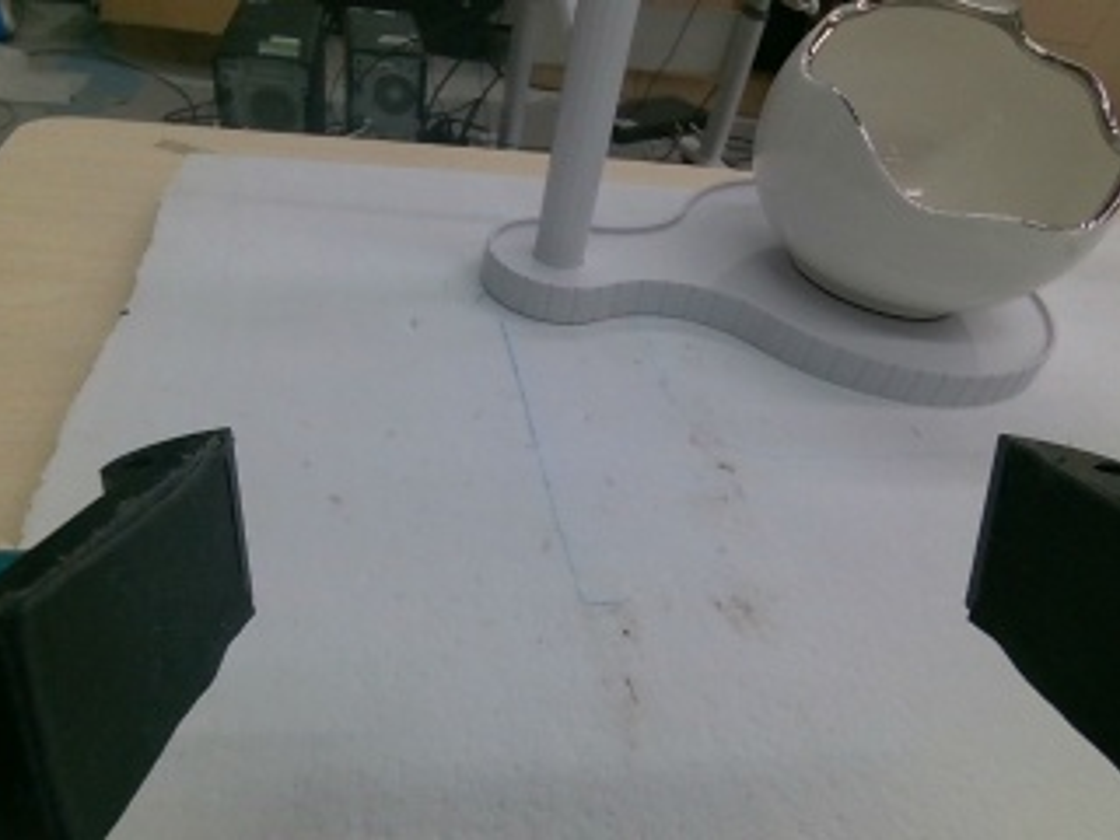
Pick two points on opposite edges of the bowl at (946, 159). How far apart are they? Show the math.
Physical size ~ 12.7 cm
Edge pixels: (798, 46), (1061, 272)
Apparent size = sqrt((1061 - 798)**2 + (272 - 46)**2) = 347 px
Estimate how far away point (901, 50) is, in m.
0.314
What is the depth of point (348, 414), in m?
0.239
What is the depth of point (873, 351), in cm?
28.9
